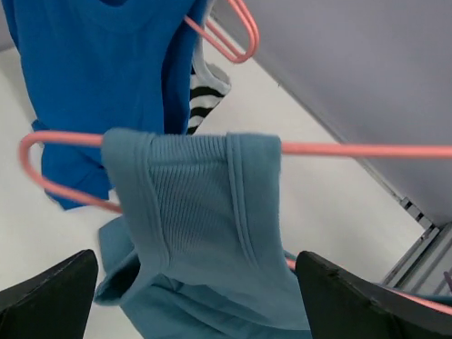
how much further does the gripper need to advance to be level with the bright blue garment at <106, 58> Something like 29.9 cm.
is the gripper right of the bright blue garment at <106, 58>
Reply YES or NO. YES.
